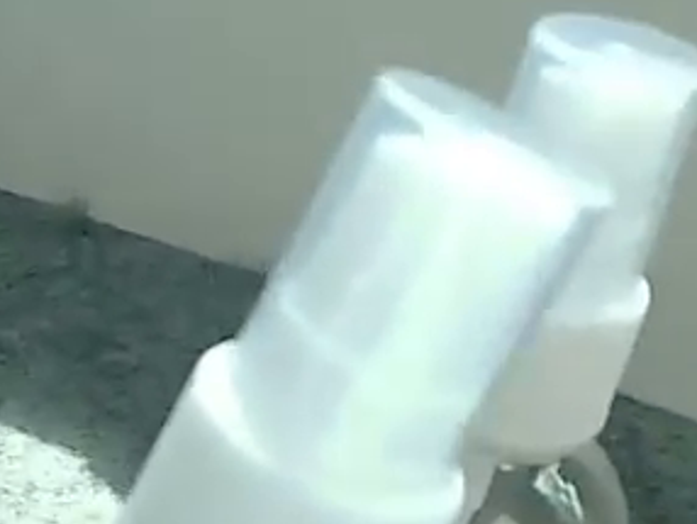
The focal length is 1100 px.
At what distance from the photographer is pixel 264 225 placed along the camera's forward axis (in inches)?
13.24

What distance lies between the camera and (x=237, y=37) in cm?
31.5

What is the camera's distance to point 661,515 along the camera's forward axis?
0.274m

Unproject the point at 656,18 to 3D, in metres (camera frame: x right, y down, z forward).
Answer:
(0.073, -0.058, 0.277)

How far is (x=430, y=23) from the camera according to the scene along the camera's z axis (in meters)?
0.295

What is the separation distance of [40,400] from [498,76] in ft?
0.474

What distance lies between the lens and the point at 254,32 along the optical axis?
12.30 inches

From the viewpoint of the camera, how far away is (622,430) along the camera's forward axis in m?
0.303

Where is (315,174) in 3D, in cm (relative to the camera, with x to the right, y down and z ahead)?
(-1.0, -2.6, 32.4)

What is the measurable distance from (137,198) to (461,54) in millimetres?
114

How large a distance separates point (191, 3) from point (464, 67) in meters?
0.080

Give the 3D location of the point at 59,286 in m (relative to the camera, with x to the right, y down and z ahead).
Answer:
(-0.084, 0.007, 0.316)

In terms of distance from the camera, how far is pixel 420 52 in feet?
0.981

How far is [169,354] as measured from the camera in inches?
11.63

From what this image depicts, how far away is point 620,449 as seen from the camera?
0.295 m
